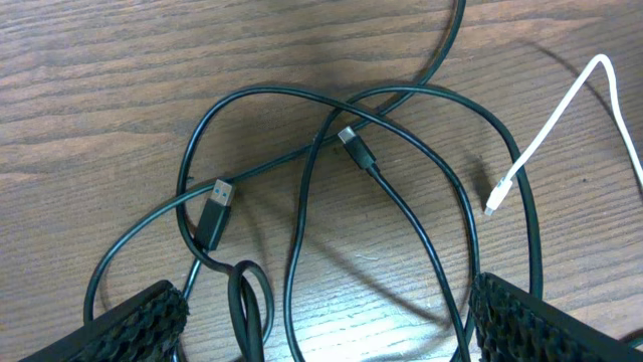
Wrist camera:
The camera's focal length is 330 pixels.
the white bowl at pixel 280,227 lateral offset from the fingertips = No white bowl in this image
the smaller plug at pixel 354,150 left or right of hand = Right
USB plug position in the image = 213,212
